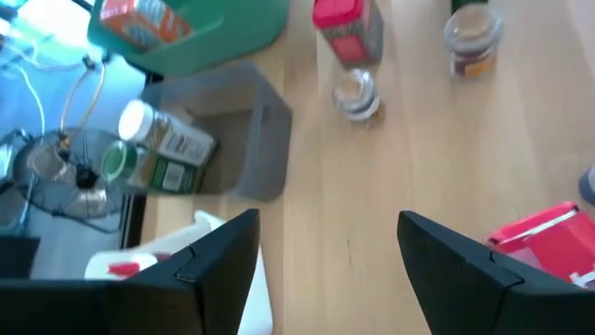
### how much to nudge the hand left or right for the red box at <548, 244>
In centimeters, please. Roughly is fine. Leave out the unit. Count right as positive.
9

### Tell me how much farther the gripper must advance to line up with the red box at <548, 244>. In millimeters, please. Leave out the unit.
9

